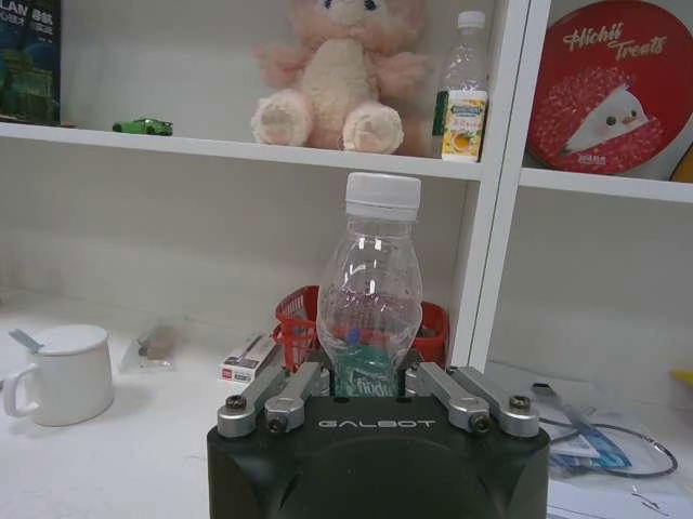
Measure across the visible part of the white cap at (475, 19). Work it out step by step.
Actual span ≈ 3.2 cm
Endpoints: (458, 19), (485, 20)
Span in the image = √((485 − 458)² + (20 − 19)²) = 27 px
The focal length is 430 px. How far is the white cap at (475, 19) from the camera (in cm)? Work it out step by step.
Depth = focal length × actual span ÷ span in the image = 430 × 3.2 ÷ 27 = 51.0 cm
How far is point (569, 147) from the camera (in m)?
0.563
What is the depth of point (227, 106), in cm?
73.7
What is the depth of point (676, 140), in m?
0.593
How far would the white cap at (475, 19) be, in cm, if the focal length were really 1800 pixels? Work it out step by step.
Depth = focal length × actual span ÷ span in the image = 1800 × 3.2 ÷ 27 = 213.3 cm
